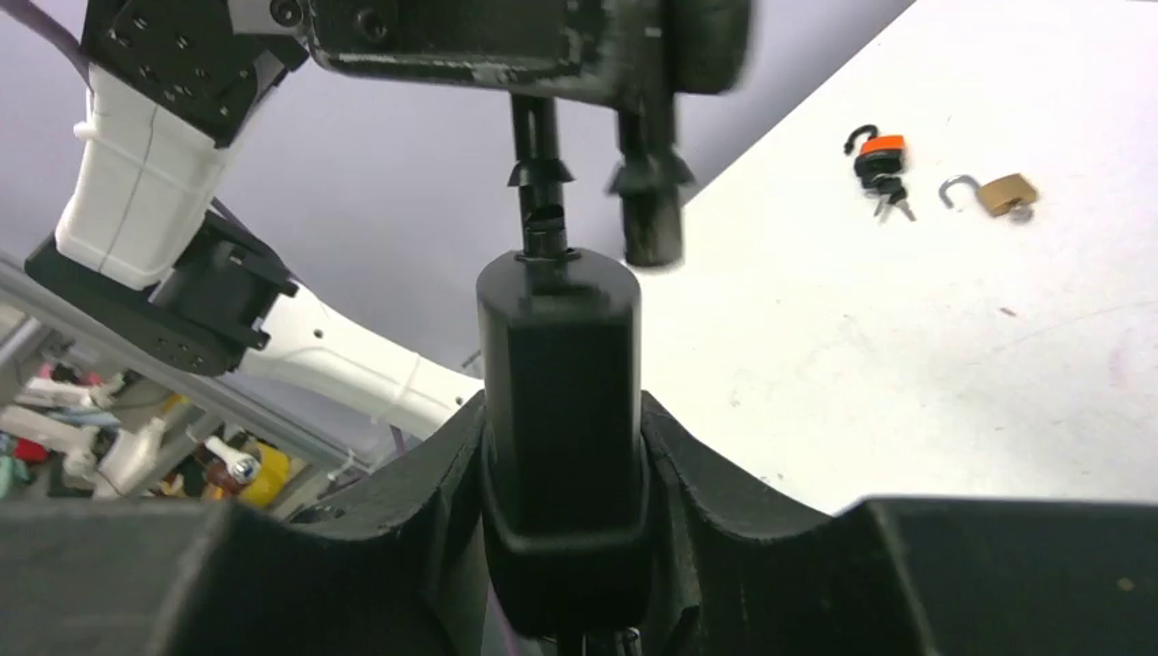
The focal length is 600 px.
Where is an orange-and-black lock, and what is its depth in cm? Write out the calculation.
Pixel: (878, 163)
Edge pixels: (854, 163), (903, 136)
Size in the image = √((903 − 854)² + (163 − 136)²) = 56 px
Real size ≈ 5.5 cm
Depth = focal length × real size / size in the image = 600 × 5.5 / 56 = 58.9 cm
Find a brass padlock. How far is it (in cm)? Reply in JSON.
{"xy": [1007, 197], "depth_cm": 51.7}
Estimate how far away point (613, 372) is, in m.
0.098
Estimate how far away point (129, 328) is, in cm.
37.5
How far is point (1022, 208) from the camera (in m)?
0.513
